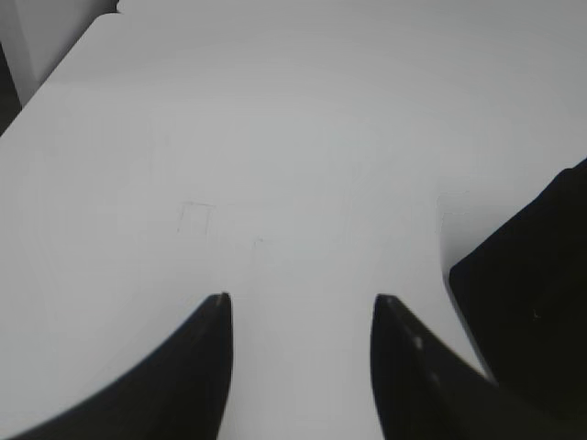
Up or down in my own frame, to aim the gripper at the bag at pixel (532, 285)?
It's down in the gripper's frame.

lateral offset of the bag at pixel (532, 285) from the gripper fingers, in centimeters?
Approximately 14.7 centimeters to the right.

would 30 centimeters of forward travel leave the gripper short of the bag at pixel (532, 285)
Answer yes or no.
No

